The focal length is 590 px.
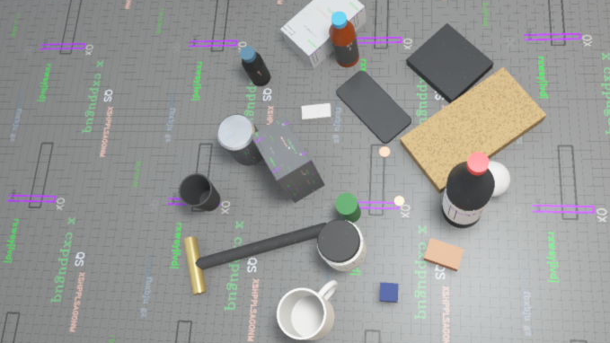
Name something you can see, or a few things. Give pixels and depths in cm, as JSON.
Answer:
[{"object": "block", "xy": [444, 254], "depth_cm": 106.9}, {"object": "hammer", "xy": [238, 253], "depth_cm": 114.5}, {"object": "can", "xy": [239, 139], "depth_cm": 112.0}]

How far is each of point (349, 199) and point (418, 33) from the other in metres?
0.41

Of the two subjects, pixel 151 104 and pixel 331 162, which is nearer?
pixel 331 162

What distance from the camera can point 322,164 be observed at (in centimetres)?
119.4

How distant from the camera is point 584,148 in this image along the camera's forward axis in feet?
3.65

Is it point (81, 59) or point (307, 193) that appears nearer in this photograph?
point (307, 193)

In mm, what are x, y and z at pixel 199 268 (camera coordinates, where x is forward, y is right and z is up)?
(1155, -202, -188)

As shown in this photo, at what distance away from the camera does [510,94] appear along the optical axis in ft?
3.71

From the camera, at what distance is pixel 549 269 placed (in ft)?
3.48

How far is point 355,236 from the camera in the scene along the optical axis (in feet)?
3.38

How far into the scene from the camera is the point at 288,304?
107.1 centimetres

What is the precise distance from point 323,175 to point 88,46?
637 millimetres

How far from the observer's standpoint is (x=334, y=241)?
3.394 feet

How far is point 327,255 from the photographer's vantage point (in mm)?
1030

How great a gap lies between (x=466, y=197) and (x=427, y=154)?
8.60 inches

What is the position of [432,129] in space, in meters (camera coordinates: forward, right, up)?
(1.138, 0.248, 0.081)

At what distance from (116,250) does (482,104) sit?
788 mm
